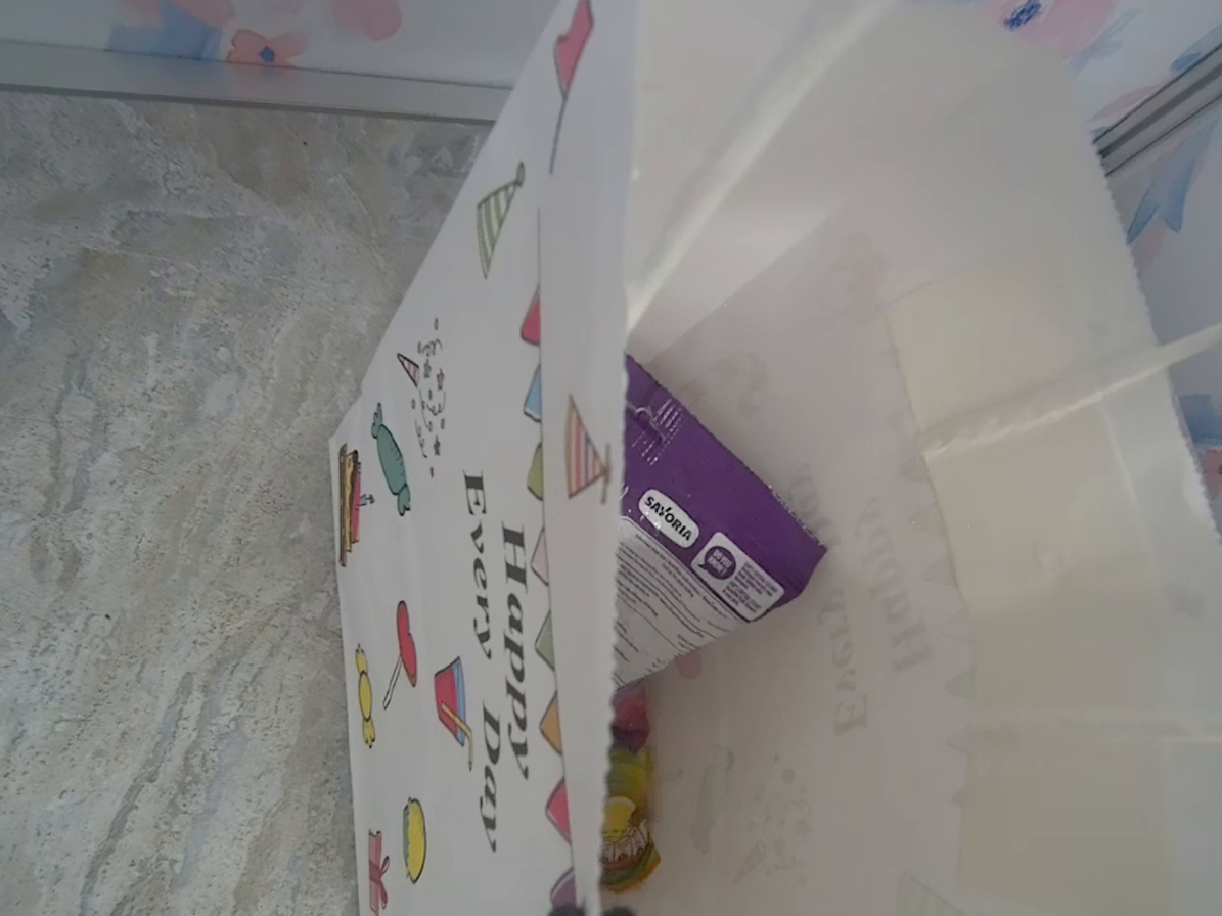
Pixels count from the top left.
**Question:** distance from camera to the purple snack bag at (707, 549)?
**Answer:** About 232 mm.

